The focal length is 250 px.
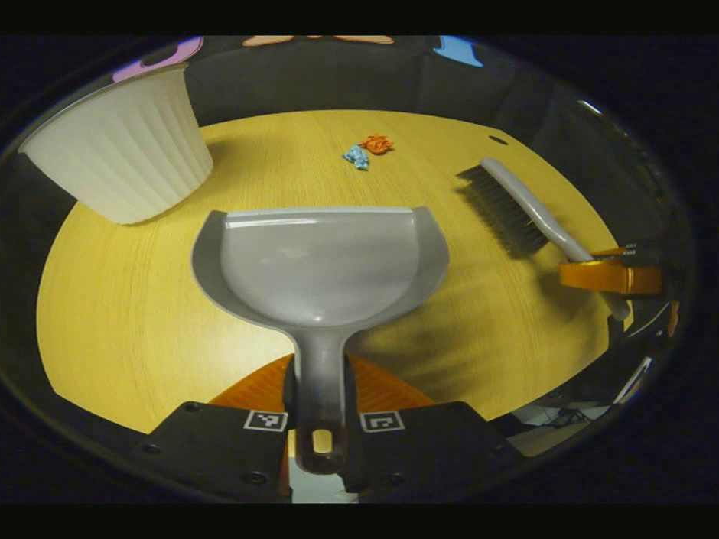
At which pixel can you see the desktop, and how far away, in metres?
(142, 332), 0.163 metres

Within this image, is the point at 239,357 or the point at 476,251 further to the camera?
the point at 476,251

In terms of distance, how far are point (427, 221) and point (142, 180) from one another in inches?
12.12

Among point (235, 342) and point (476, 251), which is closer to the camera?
point (235, 342)

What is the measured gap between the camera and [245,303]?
183 mm

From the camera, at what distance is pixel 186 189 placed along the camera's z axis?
0.784ft

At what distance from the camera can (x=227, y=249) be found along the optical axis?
0.670 ft

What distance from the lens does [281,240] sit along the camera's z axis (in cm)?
22.0

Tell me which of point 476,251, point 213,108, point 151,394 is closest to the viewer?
point 151,394

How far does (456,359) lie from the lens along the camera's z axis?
190 millimetres

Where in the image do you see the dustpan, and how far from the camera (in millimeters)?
(320,262), 214 millimeters

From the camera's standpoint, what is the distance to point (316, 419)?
3.93 inches

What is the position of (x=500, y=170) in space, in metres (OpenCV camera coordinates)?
(0.174, -0.133, 0.235)

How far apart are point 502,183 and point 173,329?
1.254 feet

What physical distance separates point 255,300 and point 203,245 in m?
0.072

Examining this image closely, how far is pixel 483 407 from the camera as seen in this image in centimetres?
16.7

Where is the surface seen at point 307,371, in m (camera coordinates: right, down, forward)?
(-0.027, 0.064, 0.121)

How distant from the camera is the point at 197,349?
0.168m

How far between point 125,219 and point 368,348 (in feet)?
1.086
